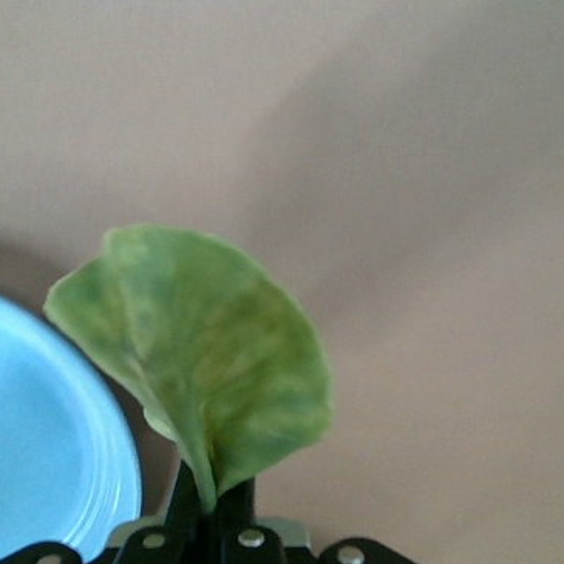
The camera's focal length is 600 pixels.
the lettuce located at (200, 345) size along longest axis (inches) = 2.9
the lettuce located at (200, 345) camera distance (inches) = 6.0
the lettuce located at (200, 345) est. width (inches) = 1.9
